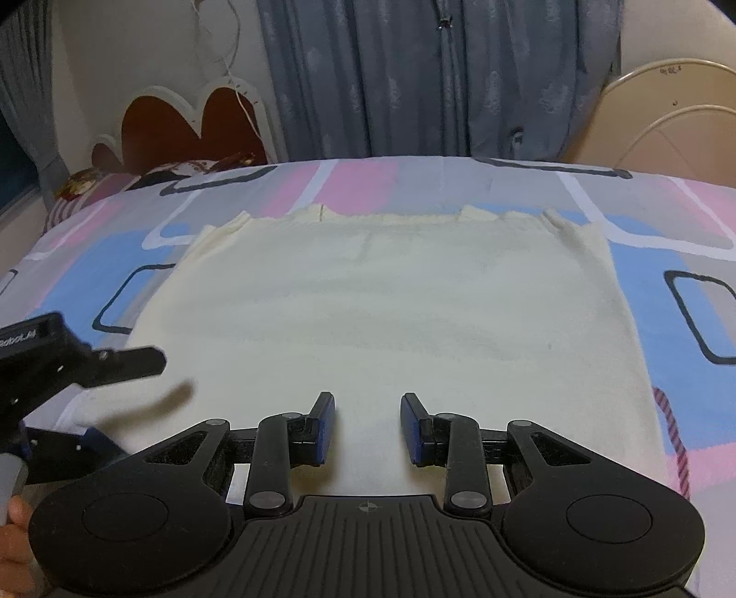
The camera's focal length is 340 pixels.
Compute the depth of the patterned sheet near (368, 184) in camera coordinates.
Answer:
0.401 m or so.
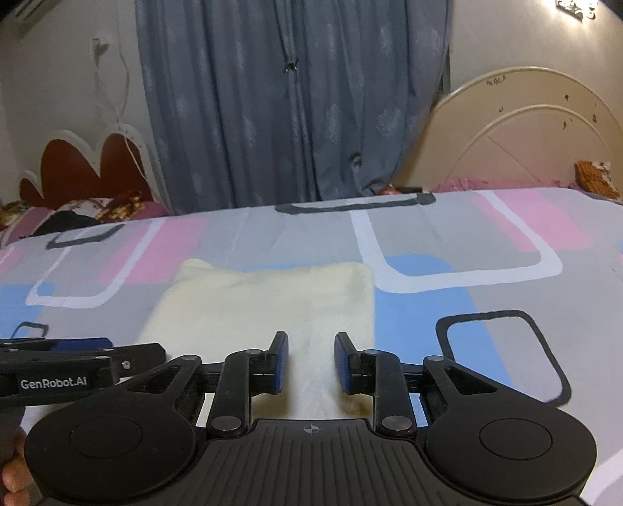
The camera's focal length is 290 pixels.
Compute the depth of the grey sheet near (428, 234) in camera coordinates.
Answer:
0.338 m or so.
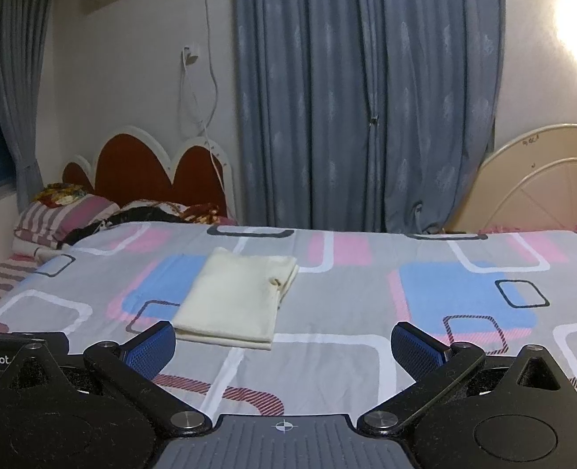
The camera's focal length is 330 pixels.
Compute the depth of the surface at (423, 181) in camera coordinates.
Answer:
1.522 m or so.
